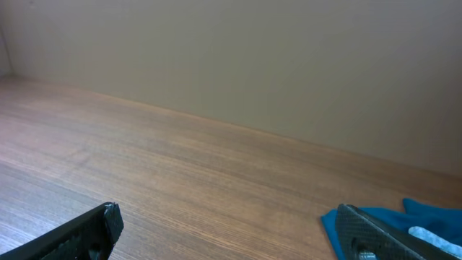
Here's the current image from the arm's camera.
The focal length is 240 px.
How far do I shift left or right to line up with the blue garment near <438, 219>? (Unit: cm) Answer: 32.9 to the right
What distance along the pointing axis separates the jaws from the blue garment near <438, 219>? (Unit: cm) Just the number. Answer: 20.4
